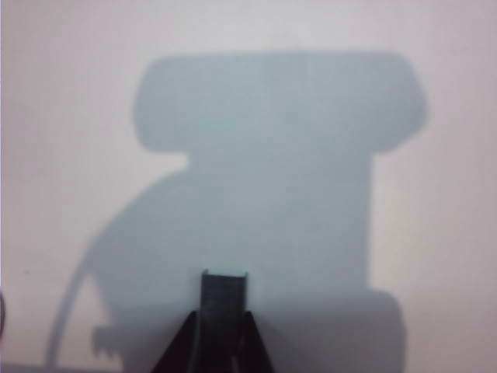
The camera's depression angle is 82°.
